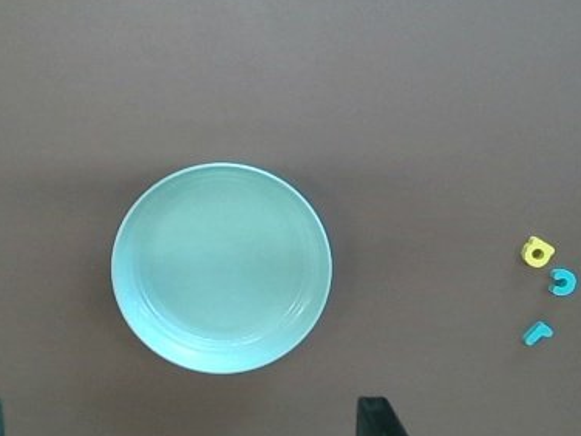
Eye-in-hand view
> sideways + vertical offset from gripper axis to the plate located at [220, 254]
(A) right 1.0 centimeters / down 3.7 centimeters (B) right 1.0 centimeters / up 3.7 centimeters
A
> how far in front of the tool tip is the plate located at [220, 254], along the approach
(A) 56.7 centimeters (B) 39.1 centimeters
B
